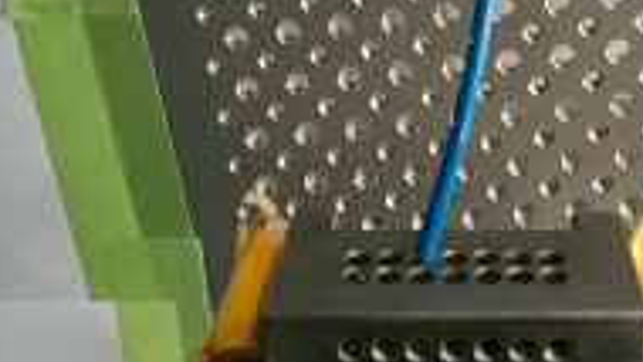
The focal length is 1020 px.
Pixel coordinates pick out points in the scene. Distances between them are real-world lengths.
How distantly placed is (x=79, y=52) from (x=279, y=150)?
8.4cm

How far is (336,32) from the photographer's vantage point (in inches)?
14.75

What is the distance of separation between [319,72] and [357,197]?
0.169 feet

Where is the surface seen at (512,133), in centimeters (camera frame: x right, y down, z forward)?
(7.1, -1.7, 37.3)

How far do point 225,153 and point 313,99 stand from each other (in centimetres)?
4.2

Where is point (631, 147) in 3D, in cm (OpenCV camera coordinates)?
(11.5, -1.2, 36.8)

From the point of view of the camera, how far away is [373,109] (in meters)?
0.38

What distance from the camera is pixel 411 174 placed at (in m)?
0.39

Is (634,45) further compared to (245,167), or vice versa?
(245,167)

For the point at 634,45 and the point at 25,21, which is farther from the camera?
the point at 25,21

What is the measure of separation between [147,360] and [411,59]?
176mm

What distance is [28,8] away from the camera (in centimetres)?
39.8

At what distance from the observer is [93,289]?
1.438ft

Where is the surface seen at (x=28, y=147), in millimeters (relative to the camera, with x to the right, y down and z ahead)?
(-115, -14, 420)

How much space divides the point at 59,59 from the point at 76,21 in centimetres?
1.7

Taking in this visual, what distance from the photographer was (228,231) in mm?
415

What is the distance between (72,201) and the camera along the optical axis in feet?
1.39

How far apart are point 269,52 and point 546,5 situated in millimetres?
105

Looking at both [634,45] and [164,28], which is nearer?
[634,45]

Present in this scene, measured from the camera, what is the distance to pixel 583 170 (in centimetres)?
37.2

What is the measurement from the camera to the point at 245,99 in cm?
39.2
